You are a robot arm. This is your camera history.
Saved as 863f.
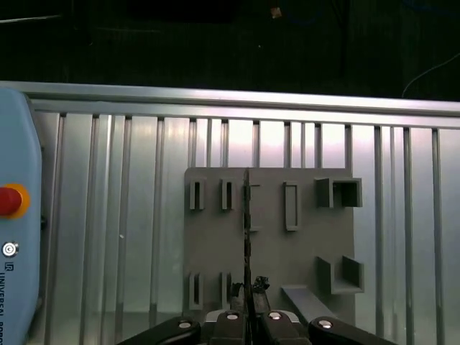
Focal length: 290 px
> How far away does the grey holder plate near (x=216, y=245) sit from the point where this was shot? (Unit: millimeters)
around 339mm
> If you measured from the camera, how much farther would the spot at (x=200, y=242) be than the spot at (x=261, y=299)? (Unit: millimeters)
around 210mm
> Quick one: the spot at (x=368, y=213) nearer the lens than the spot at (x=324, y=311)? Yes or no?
no
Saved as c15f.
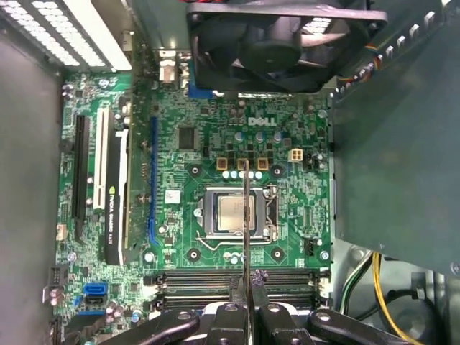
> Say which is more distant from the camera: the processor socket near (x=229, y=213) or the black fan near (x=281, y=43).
the processor socket
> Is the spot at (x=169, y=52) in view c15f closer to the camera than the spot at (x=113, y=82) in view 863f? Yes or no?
yes
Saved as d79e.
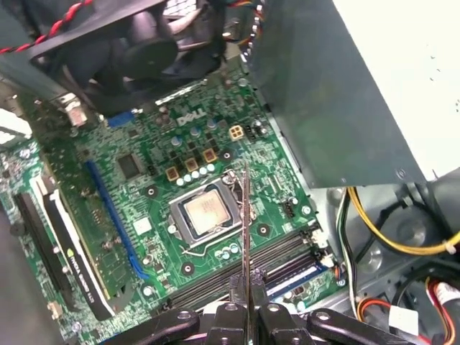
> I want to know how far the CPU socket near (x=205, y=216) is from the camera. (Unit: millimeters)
around 250mm
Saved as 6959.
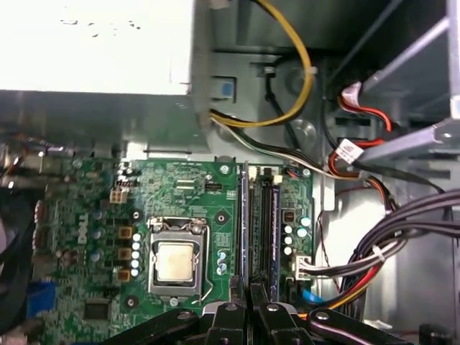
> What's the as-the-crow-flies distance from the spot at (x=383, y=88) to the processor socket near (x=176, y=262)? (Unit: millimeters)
around 207mm
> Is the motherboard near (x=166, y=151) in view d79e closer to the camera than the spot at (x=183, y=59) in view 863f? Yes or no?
yes
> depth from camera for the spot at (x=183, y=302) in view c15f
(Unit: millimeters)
around 244mm
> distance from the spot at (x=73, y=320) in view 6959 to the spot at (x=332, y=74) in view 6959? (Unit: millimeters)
around 322mm
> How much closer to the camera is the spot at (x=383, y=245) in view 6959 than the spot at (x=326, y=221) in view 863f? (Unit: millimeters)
150mm
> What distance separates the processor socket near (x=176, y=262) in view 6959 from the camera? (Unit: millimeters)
around 242mm
